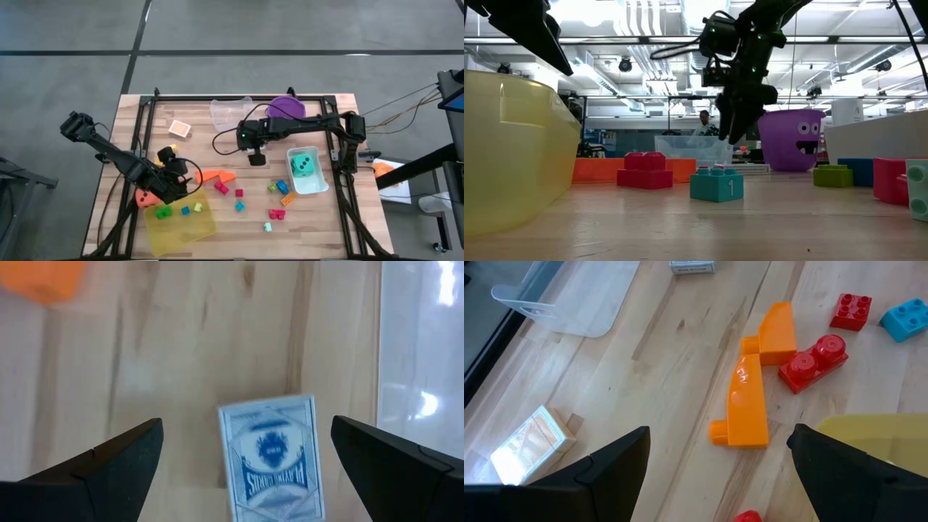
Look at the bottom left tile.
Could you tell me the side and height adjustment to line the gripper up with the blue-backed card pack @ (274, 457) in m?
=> The alignment correction needed for the blue-backed card pack @ (274, 457) in the gripper's own frame is 0.019 m to the right and 0.042 m down.
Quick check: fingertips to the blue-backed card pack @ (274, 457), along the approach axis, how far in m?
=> The axial distance from the jaws to the blue-backed card pack @ (274, 457) is 0.037 m.
